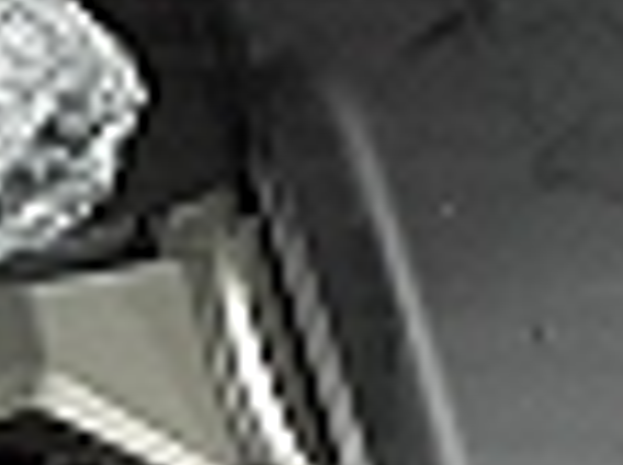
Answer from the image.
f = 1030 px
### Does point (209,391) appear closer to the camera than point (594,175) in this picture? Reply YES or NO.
YES

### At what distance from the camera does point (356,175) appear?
about 400 mm

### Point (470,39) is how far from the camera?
about 399 mm

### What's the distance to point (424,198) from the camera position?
about 393 mm

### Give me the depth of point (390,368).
about 386 mm

